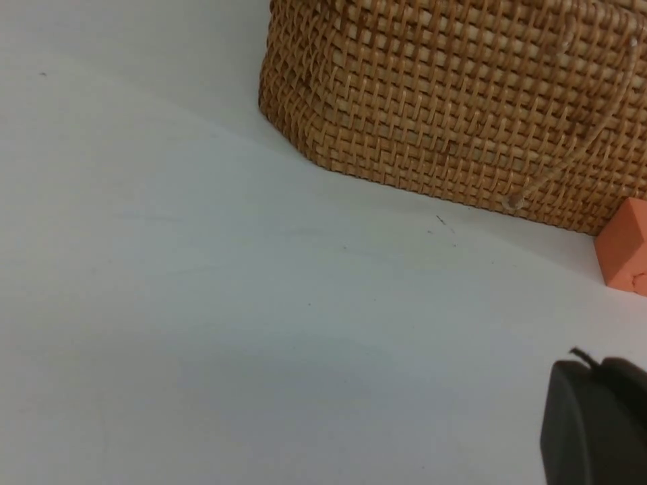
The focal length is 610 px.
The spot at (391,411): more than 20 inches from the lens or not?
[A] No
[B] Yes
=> [A]
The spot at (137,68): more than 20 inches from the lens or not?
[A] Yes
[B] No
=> [B]
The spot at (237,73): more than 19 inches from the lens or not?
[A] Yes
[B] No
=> [B]
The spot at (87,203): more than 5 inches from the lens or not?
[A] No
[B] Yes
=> [B]
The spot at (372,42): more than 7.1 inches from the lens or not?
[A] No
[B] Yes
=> [B]
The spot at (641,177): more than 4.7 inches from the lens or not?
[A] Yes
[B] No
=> [A]
